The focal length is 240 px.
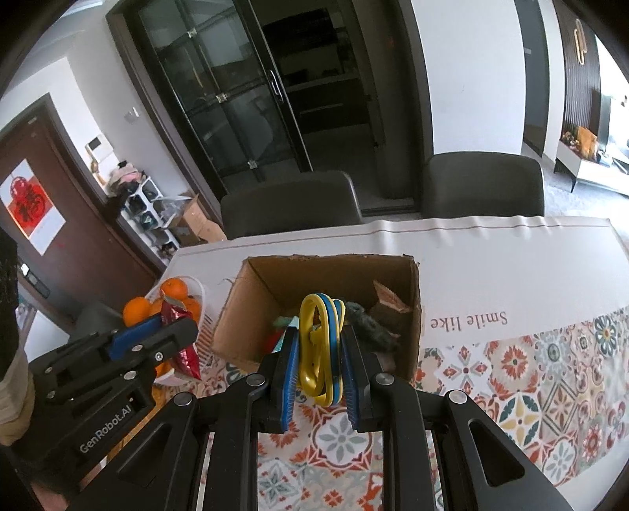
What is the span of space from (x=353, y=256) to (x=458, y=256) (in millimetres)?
265

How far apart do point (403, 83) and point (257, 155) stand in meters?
0.993

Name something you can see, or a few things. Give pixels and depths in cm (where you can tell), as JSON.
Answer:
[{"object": "box", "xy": [244, 315], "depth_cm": 32.9}, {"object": "red packet", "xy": [185, 354]}]

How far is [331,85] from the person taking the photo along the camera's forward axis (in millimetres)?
2256

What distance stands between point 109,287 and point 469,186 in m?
2.245

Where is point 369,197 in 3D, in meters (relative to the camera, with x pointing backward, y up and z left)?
(-1.735, 0.549, -0.384)

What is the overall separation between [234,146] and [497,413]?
1.683 metres

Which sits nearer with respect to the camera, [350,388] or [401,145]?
[350,388]

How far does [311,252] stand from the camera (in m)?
0.529

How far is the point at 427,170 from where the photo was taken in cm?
48.6

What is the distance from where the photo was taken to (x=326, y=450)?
27.7cm

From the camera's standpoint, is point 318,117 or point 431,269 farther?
point 318,117

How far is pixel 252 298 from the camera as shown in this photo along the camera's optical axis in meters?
0.350

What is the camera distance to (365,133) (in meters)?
2.524

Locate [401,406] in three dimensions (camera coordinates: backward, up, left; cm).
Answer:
(-6.1, -4.1, -2.5)

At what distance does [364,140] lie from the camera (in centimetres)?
239.9

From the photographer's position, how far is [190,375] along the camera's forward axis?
0.141 metres

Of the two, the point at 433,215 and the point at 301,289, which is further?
the point at 433,215
